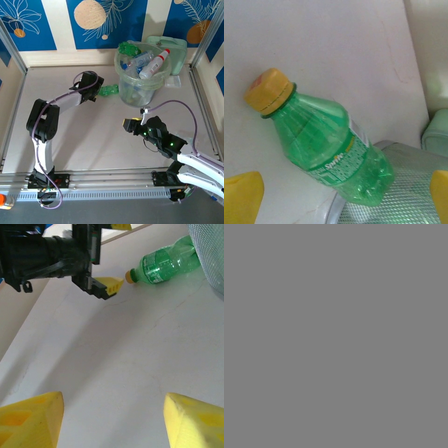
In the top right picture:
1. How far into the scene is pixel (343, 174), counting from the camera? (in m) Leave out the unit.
0.14
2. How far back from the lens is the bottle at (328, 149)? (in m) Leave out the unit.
0.13
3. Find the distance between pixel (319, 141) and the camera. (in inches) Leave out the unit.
5
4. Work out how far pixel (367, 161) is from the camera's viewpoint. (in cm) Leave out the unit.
15
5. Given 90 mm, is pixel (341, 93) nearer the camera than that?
no
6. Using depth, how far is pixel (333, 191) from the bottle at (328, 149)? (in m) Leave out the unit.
0.12
